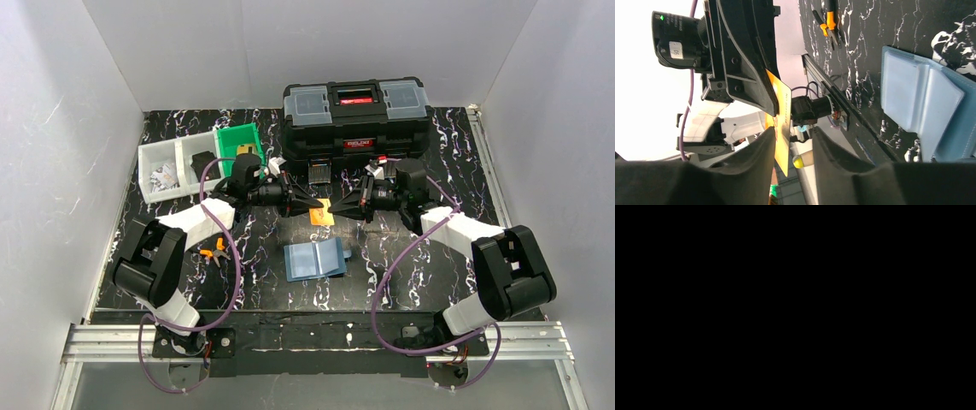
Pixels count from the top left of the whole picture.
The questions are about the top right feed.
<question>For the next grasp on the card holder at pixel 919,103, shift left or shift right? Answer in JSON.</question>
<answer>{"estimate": "right"}</answer>
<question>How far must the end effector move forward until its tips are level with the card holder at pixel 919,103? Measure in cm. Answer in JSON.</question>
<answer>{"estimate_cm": 5.6}</answer>
